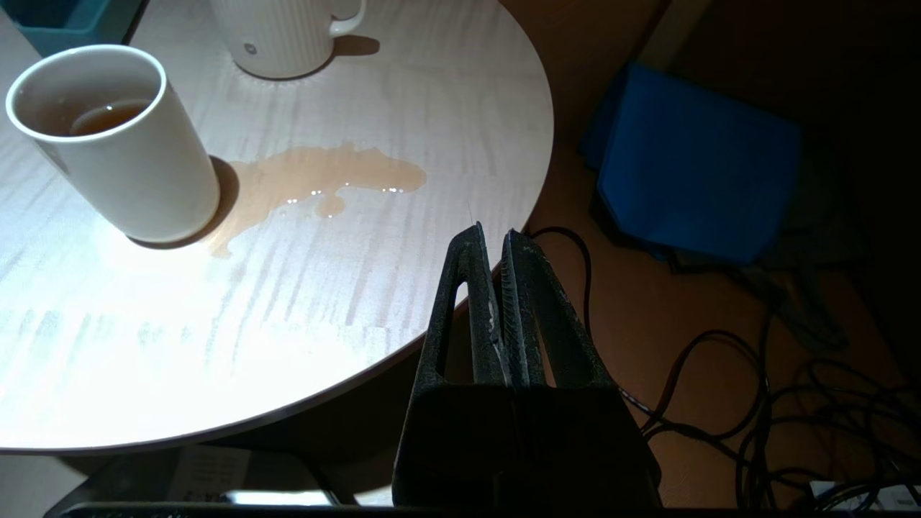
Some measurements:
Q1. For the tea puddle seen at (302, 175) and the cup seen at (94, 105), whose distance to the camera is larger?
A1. tea puddle

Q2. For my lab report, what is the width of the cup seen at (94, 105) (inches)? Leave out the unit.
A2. 2.9

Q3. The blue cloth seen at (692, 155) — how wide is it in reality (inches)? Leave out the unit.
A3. 12.0

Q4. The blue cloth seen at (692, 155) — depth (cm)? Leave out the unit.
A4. 64.7

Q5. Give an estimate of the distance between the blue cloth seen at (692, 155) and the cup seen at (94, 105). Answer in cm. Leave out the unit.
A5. 66.5

